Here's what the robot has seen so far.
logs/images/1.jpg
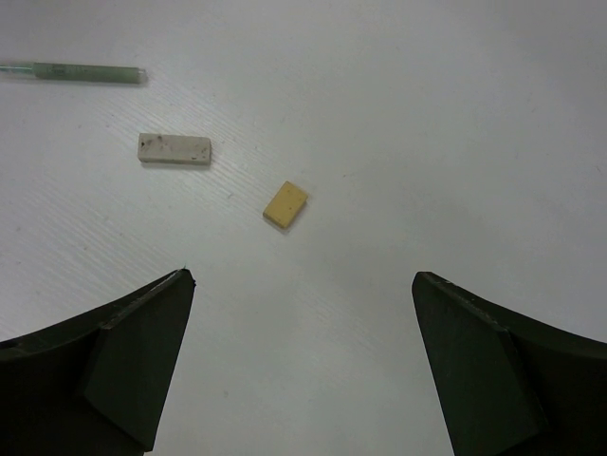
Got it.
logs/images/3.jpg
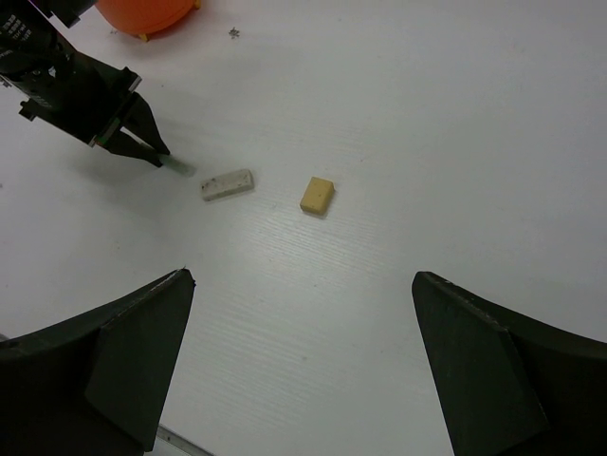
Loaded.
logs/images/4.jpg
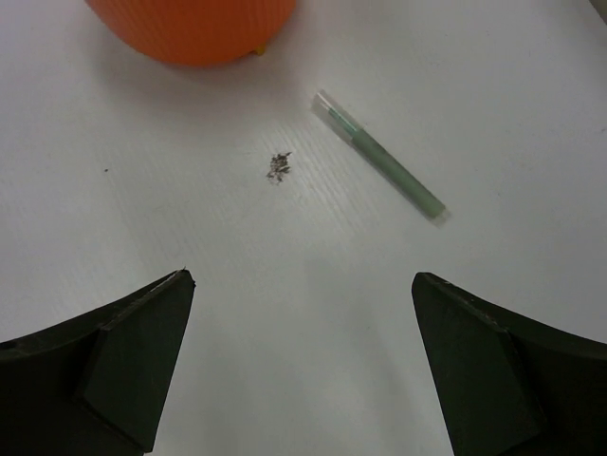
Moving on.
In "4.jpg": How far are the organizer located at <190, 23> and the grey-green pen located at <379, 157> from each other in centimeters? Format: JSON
{"result_cm": 13.7}
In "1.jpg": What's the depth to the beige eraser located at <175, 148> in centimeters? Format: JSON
{"result_cm": 28.6}
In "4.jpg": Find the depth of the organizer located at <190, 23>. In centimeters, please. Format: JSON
{"result_cm": 19.8}
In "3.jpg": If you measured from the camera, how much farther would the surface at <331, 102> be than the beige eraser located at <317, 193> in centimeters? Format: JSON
{"result_cm": 5.6}
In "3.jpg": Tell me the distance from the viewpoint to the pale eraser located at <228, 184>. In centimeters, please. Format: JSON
{"result_cm": 37.7}
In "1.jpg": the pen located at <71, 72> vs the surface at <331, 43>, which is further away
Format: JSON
{"result": "surface at <331, 43>"}
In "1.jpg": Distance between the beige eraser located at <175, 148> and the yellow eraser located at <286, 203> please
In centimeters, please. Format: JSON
{"result_cm": 9.4}
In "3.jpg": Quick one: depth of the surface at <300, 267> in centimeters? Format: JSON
{"result_cm": 33.7}
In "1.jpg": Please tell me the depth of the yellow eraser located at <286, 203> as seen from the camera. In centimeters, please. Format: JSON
{"result_cm": 29.2}
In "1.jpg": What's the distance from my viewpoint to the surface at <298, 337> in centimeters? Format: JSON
{"result_cm": 28.6}
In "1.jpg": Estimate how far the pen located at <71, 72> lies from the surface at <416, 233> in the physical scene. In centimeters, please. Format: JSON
{"result_cm": 31.0}
